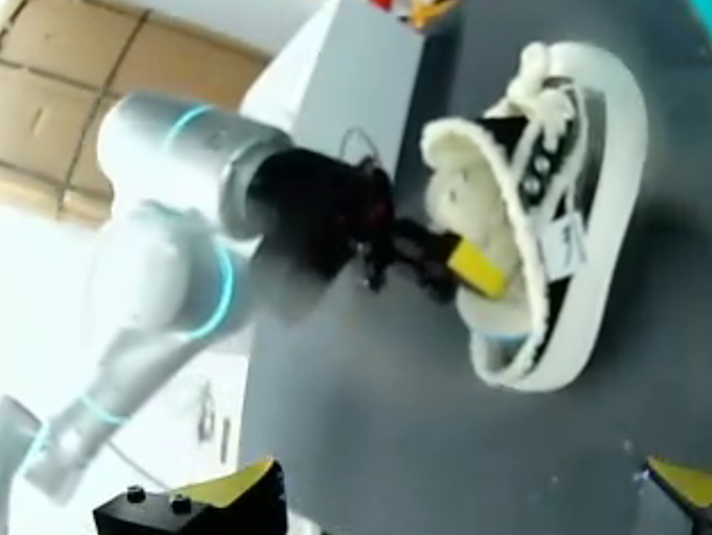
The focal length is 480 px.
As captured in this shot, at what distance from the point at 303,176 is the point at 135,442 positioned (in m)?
1.48

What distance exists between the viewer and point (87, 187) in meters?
1.38

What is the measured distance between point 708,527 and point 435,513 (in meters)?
0.34

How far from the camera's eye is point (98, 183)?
139.5 centimetres

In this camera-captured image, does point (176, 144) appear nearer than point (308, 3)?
Yes

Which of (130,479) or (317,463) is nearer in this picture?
(317,463)

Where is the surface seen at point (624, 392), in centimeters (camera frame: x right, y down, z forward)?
(16.0, 7.6, 25.1)

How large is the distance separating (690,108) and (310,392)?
527mm

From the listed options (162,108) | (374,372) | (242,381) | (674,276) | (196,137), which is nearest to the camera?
(674,276)

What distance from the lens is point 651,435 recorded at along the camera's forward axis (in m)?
0.23

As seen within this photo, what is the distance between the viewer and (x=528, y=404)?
31.3cm

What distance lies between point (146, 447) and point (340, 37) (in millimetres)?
1439

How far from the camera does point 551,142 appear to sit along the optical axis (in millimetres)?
246

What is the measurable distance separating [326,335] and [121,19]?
1.60 metres

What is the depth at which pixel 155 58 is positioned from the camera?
1529mm

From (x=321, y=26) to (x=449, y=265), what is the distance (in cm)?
47.6

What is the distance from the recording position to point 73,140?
1367 millimetres

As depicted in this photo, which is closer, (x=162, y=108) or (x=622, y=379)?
(x=622, y=379)

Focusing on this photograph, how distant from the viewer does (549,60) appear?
0.27m

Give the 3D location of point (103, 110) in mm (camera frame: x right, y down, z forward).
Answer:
(-884, -530, 1423)

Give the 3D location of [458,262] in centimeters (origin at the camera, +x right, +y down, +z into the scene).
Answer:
(6.3, -0.3, 29.5)

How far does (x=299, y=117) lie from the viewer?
515mm

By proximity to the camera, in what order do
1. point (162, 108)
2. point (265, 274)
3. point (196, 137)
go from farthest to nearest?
1. point (162, 108)
2. point (196, 137)
3. point (265, 274)
